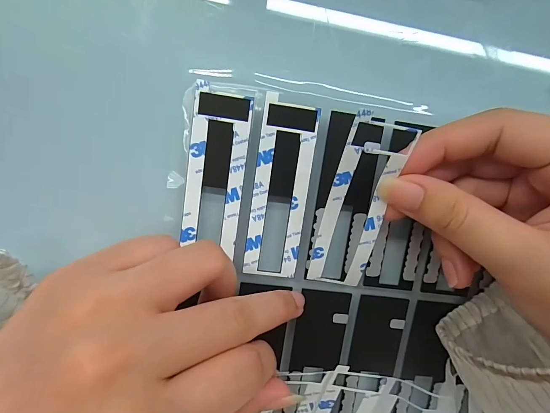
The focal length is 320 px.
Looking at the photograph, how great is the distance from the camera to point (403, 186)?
0.14 meters

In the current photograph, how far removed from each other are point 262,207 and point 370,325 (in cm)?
9.0

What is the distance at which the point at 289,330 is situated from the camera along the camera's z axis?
17.4cm

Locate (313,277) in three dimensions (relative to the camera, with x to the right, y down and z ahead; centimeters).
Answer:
(2.0, 3.7, 16.7)

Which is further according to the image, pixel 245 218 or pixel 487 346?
pixel 487 346

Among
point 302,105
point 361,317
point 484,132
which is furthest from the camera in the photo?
point 361,317

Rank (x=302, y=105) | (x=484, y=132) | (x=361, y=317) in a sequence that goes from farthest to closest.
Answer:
(x=361, y=317) > (x=302, y=105) > (x=484, y=132)

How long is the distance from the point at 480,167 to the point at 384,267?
0.07m

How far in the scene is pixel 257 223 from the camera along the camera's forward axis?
16.2cm

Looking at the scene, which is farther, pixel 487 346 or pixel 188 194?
pixel 487 346

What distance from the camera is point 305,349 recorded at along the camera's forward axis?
176mm

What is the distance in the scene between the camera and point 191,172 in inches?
6.09

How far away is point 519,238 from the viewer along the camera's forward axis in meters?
0.11

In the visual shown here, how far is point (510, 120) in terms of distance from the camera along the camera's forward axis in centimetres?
12.0

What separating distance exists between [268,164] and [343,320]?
0.09 m

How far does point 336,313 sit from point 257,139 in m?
0.10

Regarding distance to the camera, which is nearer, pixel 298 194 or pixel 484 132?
pixel 484 132

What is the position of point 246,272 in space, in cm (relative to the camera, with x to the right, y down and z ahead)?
(-1.5, 3.4, 16.5)

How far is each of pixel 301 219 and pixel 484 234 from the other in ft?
0.26

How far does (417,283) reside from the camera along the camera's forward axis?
175mm

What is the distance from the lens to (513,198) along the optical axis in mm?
142

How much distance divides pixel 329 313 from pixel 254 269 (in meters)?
0.05

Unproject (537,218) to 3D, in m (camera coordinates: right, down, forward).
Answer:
(0.101, 0.004, 0.122)
